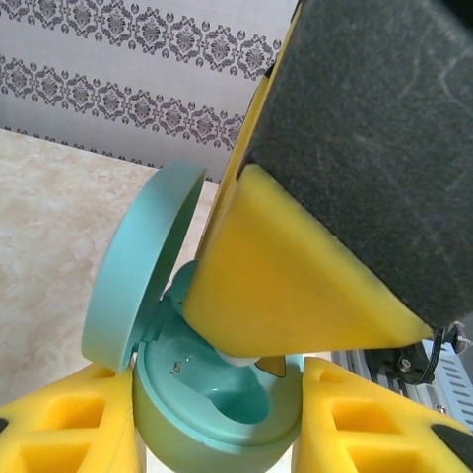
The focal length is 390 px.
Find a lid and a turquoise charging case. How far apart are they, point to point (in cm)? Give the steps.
Lid: pixel (139, 260), depth ≈ 6.3 cm
Turquoise charging case: pixel (209, 416), depth ≈ 7.1 cm
Difference across the image ≈ 3.1 cm
Depth difference = 7.1 - 6.3 = 0.8 cm
Straight-line distance = sqrt(difference across the image^2 + depth difference^2) = sqrt(3.1^2 + 0.8^2) = 3.2 cm
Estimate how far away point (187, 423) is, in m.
0.07
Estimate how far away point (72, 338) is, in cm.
36.4
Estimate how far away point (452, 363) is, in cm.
44.2
